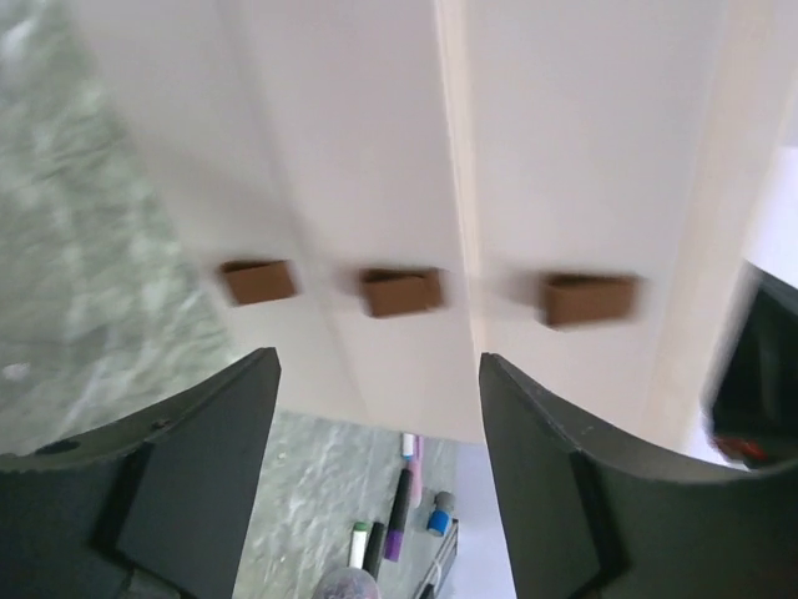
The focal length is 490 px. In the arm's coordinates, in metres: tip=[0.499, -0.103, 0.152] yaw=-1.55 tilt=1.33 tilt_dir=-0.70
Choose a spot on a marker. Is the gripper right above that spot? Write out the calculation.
Marker: pixel (362, 529)
Going straight down, the gripper lands at: (65, 334)
Gap right in the picture ≈ 0.299 m
Gap up in the picture ≈ -0.234 m
Picture right, in the arm's axes = (cos(yaw), sin(yaw)) = (cos(-1.55), sin(-1.55)) = (0.021, -1.000)
Picture up, in the arm's axes = (-sin(yaw), cos(yaw)) = (1.000, 0.021)
Move = gap right · picture right + gap up · picture up = 0.299 · (0.021, -1.000) + (-0.234) · (1.000, 0.021) = (-0.228, -0.304) m
Goal = tip + move = (0.499, -0.103) + (-0.228, -0.304) = (0.271, -0.407) m
Distance to move = √((-0.228)² + (-0.304)²) = 0.380 m
Lined up (within 0.02 m)? 0.380 ≥ 0.02, so no
